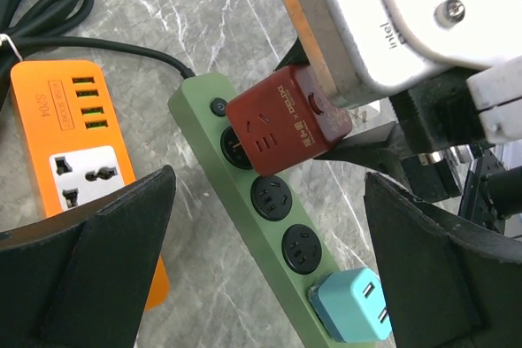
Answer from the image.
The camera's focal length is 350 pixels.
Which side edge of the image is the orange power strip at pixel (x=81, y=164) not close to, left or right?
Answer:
Right.
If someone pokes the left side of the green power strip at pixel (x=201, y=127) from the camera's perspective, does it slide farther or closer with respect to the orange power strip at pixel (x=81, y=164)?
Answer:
Farther.
